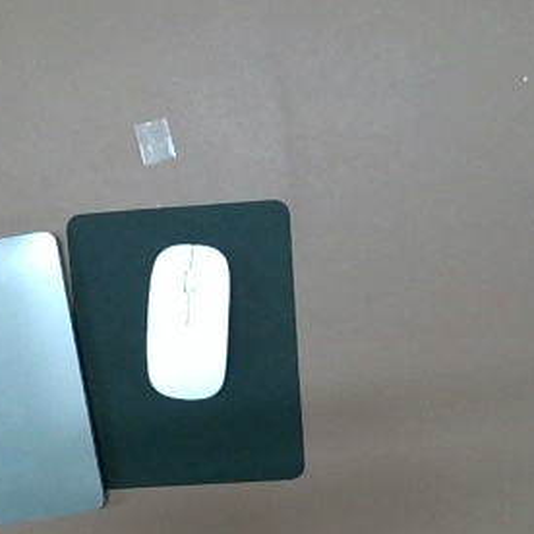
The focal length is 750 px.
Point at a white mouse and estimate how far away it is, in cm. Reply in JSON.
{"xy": [190, 279], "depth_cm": 53.7}
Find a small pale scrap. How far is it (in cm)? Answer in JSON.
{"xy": [155, 144], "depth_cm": 53.8}
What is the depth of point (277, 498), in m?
0.566
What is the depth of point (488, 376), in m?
0.549
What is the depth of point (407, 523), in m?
0.564
